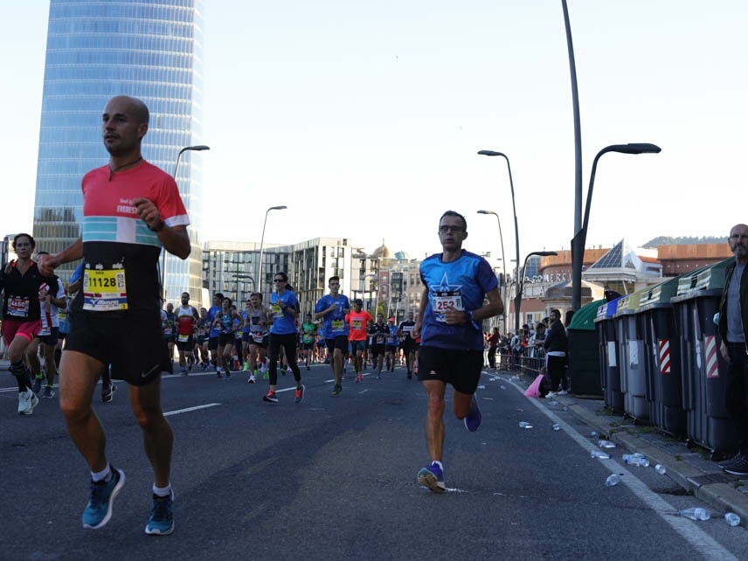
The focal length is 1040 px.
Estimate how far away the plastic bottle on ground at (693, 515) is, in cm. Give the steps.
Edges: (679, 513), (710, 515)
Physical span ≈ 18.6 cm
Span in the image = √((710 - 679)² + (515 - 513)²) = 31 px
Distance from the camera = focal length × physical span / span in the image = 1040 × 18.6 / 31 = 624.0 cm
